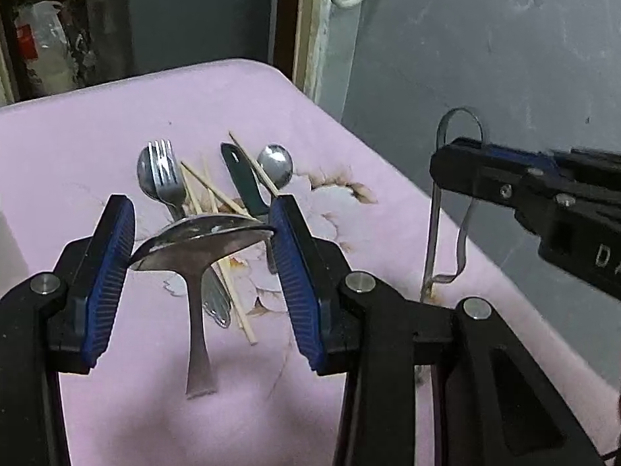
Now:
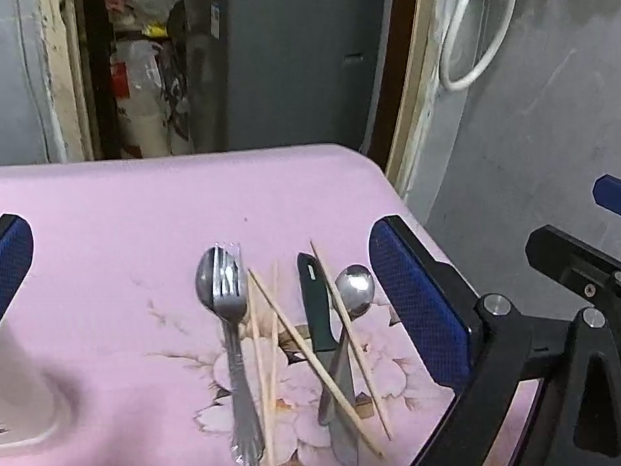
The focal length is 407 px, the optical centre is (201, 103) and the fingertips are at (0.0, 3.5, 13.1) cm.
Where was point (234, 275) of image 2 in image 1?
[169, 166]
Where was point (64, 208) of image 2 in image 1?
[6, 140]
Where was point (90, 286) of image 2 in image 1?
[44, 198]
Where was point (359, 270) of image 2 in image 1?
[276, 148]
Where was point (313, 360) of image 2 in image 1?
[252, 220]
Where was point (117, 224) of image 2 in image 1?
[56, 144]
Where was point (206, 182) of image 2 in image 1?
[127, 98]
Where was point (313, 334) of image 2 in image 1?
[247, 205]
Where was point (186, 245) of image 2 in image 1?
[120, 151]
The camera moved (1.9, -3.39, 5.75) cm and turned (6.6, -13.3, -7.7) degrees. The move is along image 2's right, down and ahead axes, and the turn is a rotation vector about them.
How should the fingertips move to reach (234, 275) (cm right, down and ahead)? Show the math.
In image 1: (169, 166)
Lens distortion: too large to triangulate
Depth by eye ≈ 29.8 cm
Right of the camera ≈ 2.6 cm
Down from the camera ≈ 13.4 cm
From the fingertips = (right, down, depth) - fingertips = (2.6, 13.4, 29.8) - (0.0, 3.5, 13.1) = (2.6, 9.9, 16.7) cm
Between the fingers? no
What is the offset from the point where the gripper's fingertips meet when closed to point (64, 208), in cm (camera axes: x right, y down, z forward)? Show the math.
In image 1: (6, 140)
Lens distortion: too large to triangulate
Depth by eye ≈ 35.5 cm
Right of the camera ≈ -12.8 cm
Down from the camera ≈ 9.8 cm
From the fingertips = (right, down, depth) - fingertips = (-12.8, 9.8, 35.5) - (0.0, 3.5, 13.1) = (-12.8, 6.3, 22.4) cm
Between the fingers? no
